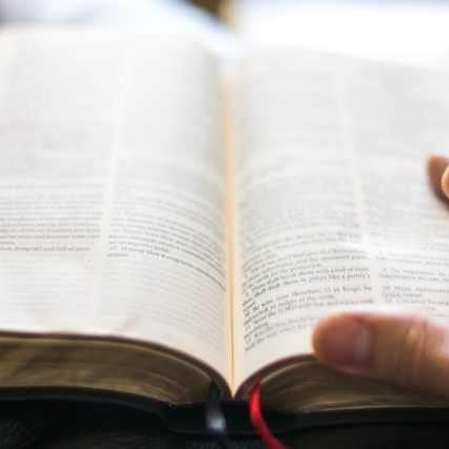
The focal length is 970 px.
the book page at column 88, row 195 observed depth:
40 cm.
